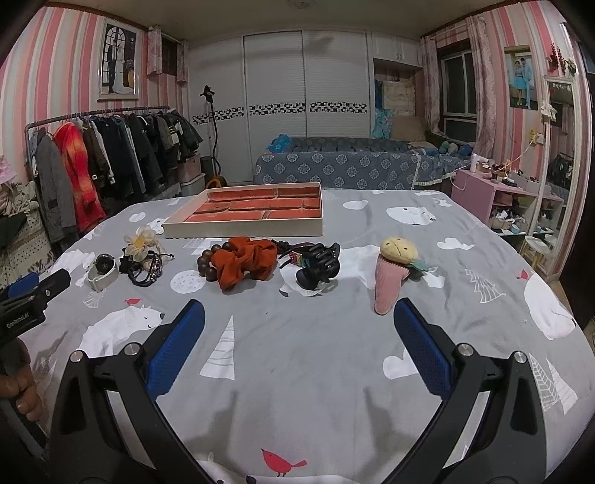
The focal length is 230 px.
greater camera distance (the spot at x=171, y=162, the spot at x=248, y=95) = spot at x=248, y=95
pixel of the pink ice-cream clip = x=392, y=275
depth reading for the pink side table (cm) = 117.2
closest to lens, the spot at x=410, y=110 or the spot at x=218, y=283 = spot at x=218, y=283
